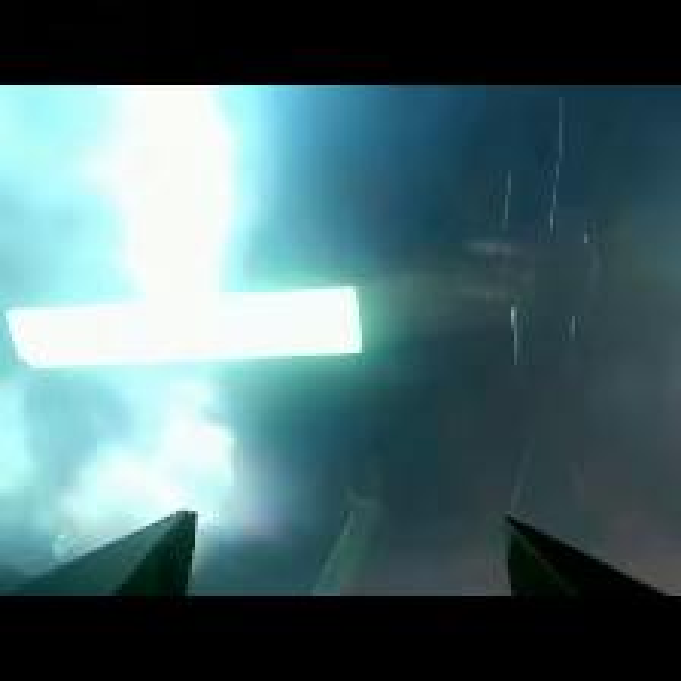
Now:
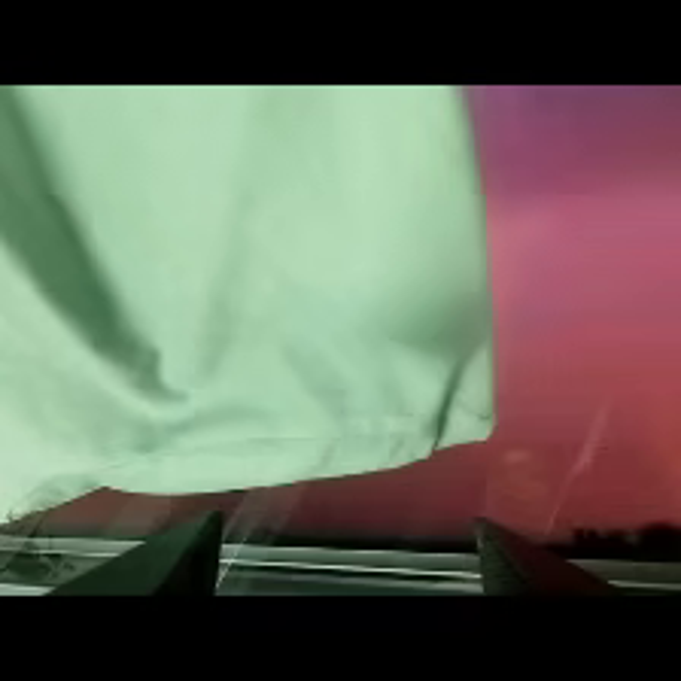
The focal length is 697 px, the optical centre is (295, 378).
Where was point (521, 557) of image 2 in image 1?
on the gripper
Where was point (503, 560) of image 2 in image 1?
on the gripper
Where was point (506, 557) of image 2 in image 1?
on the gripper
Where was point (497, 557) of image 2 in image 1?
on the gripper
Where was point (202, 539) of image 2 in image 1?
on the gripper
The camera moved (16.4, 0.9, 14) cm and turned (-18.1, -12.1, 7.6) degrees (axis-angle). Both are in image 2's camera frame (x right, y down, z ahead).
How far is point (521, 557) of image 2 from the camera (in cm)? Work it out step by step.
Match in image 1: it moves with the camera, so can't triangulate
Depth ≈ 13.6 cm
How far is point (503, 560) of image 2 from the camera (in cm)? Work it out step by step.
Match in image 1: it moves with the camera, so can't triangulate
Depth ≈ 14.3 cm
